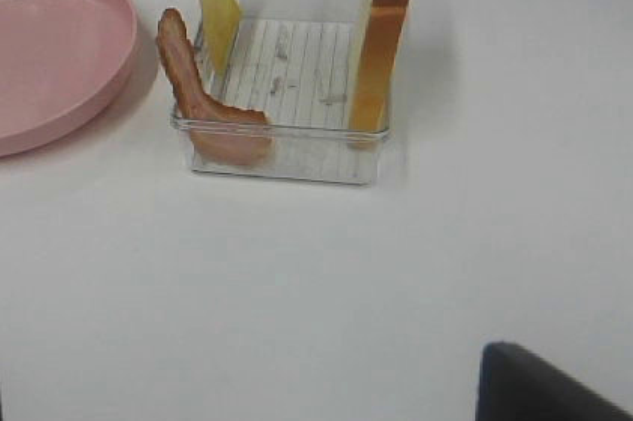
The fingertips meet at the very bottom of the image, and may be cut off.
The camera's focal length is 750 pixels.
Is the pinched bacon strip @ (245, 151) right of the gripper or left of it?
Right, I think.
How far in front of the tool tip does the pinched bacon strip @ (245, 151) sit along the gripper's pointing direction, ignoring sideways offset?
347 mm.
